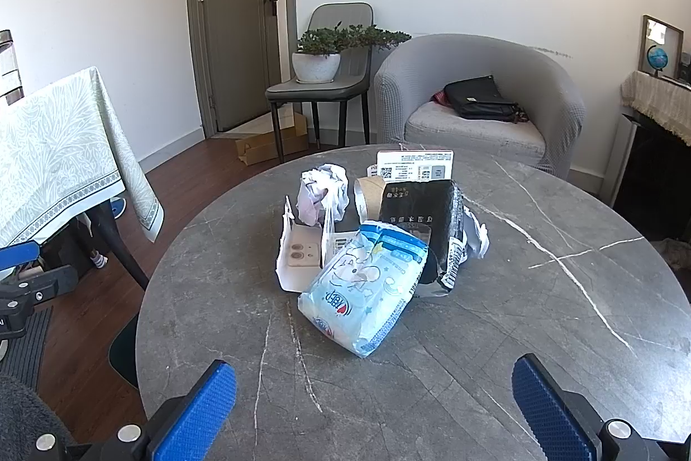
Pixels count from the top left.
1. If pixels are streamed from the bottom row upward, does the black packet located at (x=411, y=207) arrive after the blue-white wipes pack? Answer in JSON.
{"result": "yes"}
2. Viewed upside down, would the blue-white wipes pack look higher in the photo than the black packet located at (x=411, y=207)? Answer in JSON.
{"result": "yes"}
